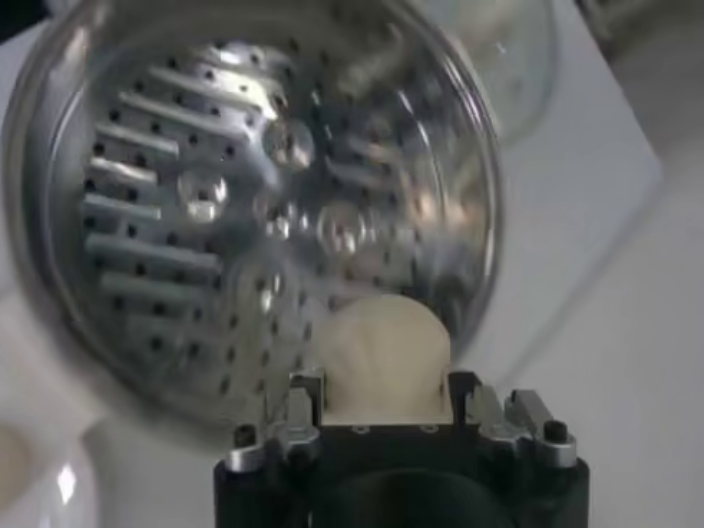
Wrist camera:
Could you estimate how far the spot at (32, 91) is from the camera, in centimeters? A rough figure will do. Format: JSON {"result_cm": 23}
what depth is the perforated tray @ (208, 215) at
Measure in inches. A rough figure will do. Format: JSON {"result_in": 13}
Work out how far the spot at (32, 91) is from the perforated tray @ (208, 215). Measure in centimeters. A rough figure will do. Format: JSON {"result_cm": 12}
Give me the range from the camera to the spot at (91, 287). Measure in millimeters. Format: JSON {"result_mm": 300}
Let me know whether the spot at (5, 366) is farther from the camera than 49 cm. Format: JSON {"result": false}
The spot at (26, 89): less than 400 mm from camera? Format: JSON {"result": true}
